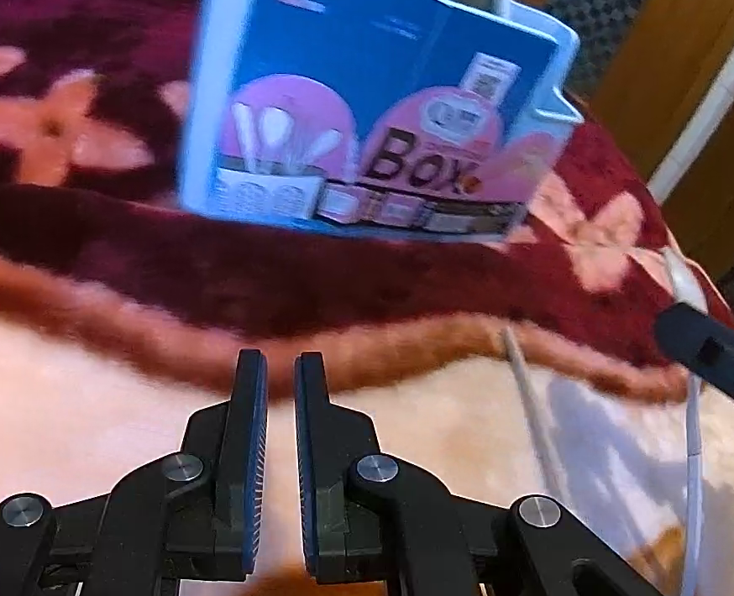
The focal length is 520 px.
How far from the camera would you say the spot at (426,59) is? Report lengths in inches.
About 6.9 in.
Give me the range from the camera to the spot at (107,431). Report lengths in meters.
0.142 m or so.
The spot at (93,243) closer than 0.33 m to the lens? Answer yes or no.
Yes
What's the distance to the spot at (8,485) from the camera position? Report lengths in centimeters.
About 11.8 cm from the camera.
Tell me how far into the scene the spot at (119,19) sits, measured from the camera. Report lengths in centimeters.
29.4 cm.
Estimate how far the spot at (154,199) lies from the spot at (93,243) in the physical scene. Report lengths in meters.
Roughly 0.052 m.
